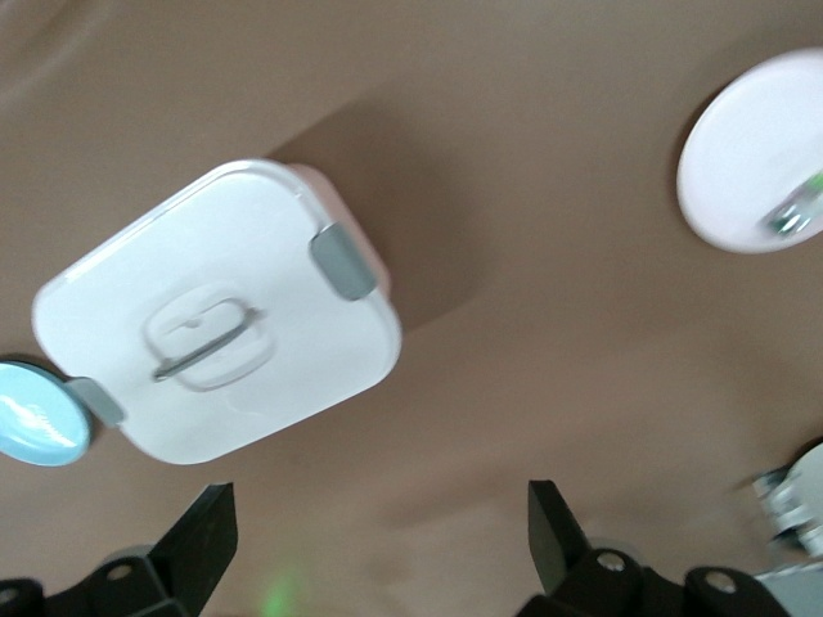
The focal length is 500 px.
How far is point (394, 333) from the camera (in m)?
0.459
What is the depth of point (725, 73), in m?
0.471
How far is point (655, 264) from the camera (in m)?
0.559
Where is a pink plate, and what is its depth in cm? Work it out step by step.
Pixel: (752, 154)
Edges: (750, 70), (750, 252)
Size in pixels = 252 - 70 = 182 px
True size ≈ 18.1 cm
Depth = focal length × true size / size in pixels = 500 × 18.1 / 182 = 49.7 cm
